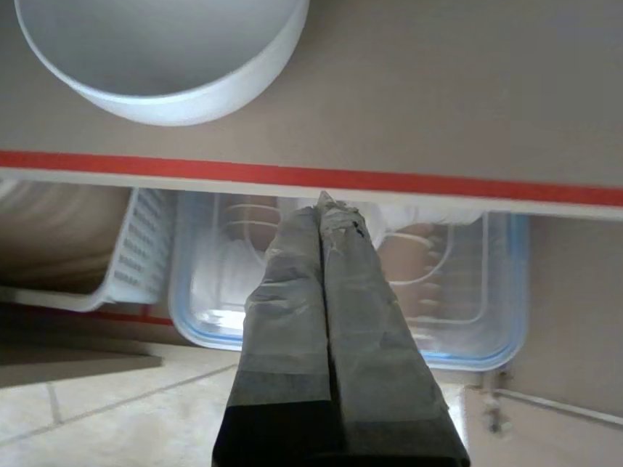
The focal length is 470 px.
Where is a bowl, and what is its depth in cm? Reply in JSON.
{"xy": [161, 46], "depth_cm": 22.6}
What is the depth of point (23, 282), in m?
0.556
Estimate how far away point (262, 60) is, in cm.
17.5
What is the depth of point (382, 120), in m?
0.230
